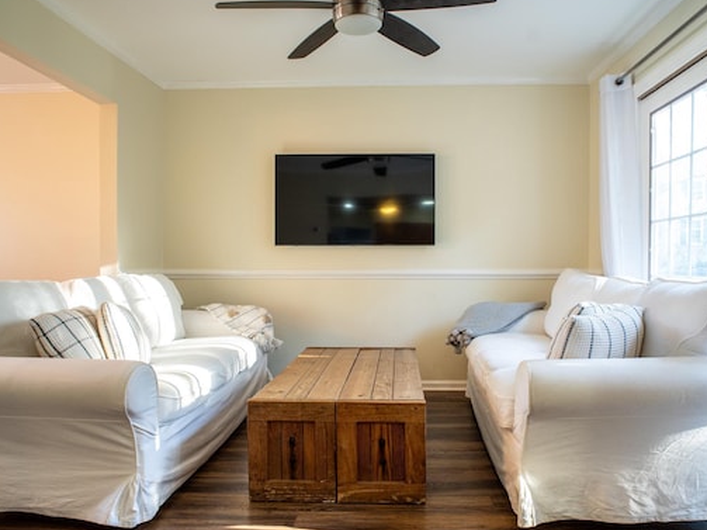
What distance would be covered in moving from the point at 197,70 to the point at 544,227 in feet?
9.48

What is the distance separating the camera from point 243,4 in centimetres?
215

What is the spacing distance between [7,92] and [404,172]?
3160 mm

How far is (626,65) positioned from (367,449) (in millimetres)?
2917

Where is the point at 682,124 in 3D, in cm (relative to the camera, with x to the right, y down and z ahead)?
(181, -77, 266)

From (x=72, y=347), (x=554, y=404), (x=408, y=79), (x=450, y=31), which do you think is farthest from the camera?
(x=408, y=79)

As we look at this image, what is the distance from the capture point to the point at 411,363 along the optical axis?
274 centimetres

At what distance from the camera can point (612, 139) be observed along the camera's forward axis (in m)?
3.05

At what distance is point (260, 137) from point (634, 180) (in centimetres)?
267

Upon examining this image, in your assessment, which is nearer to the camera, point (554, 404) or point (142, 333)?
point (554, 404)

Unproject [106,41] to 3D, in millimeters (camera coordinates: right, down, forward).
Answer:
(-1580, -1426, 3119)

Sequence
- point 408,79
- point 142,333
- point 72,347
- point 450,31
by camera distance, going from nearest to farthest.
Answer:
point 72,347
point 142,333
point 450,31
point 408,79

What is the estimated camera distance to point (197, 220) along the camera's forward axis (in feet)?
12.8

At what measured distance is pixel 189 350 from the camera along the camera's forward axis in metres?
2.73

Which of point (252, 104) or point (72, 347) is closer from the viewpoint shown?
point (72, 347)

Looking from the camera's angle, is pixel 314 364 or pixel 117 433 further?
pixel 314 364

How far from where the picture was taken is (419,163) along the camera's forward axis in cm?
369

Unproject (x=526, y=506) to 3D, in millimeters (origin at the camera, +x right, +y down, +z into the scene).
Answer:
(643, 899, 1759)

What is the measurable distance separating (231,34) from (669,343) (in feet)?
9.49

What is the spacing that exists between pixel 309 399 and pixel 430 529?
0.68 m

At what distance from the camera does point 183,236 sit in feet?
12.8

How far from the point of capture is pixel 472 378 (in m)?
3.08

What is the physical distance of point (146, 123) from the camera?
144 inches
